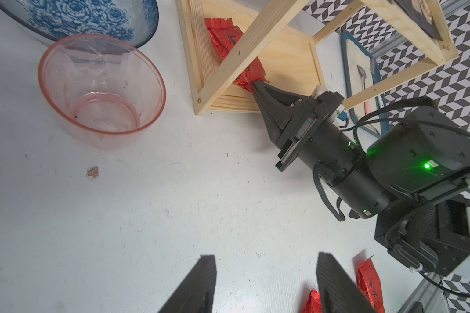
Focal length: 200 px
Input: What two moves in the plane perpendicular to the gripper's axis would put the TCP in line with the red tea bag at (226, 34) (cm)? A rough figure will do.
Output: 4 centimeters left / 9 centimeters up.
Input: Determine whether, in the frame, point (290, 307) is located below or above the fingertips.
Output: Below.
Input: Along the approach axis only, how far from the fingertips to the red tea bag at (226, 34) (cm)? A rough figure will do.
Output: 26 centimeters.
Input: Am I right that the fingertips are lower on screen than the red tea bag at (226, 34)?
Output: Yes.
